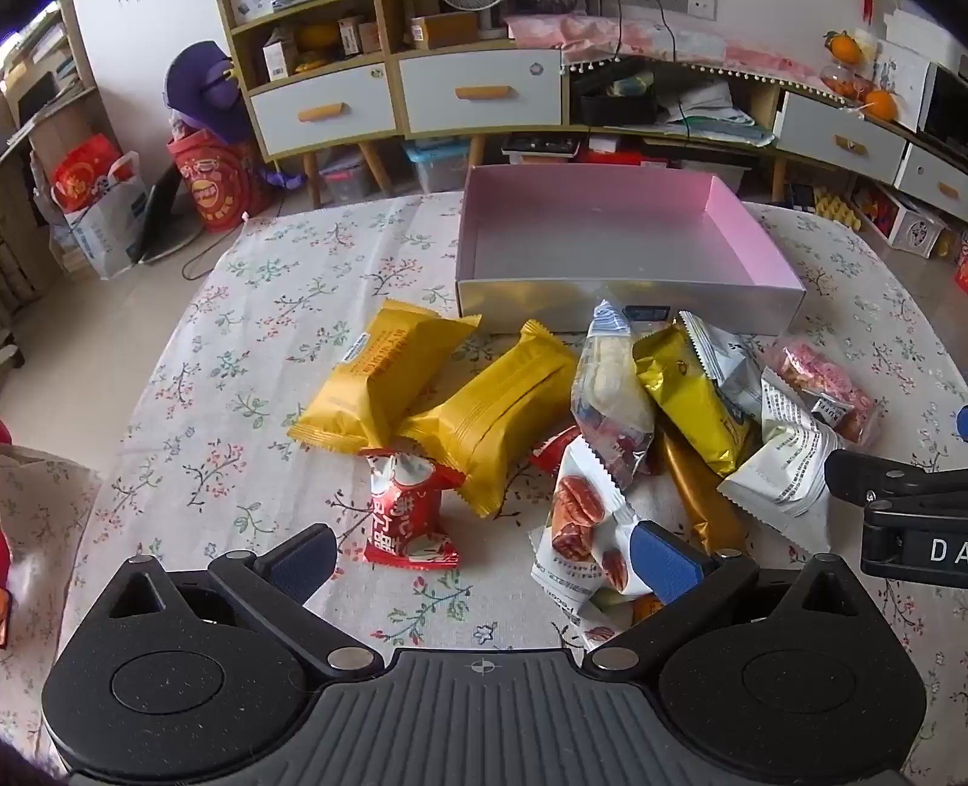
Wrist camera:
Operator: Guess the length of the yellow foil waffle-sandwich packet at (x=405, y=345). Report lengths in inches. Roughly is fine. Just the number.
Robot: 4
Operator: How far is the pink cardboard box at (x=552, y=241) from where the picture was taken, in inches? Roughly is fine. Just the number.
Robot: 14
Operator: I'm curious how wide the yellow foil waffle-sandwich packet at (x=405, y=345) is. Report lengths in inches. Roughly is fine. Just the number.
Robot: 2
